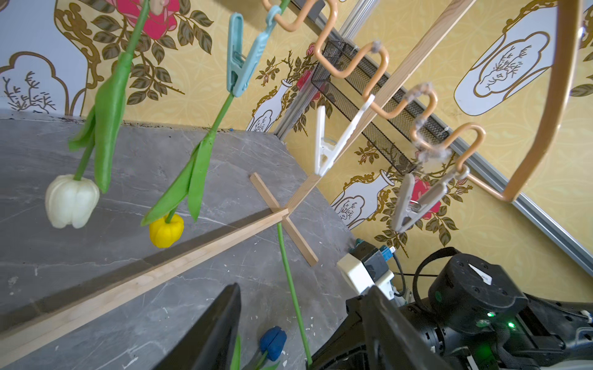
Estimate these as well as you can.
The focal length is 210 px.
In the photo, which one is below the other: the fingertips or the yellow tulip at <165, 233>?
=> The fingertips appear below the yellow tulip at <165, 233> in the photo.
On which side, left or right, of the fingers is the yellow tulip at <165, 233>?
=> The answer is left.
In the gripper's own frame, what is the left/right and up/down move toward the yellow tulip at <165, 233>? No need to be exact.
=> Shift 16 cm left and 8 cm down.
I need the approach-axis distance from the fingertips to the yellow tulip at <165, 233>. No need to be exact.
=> 13 cm forward.
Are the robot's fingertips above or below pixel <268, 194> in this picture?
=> The robot's fingertips appear below pixel <268, 194> in the picture.
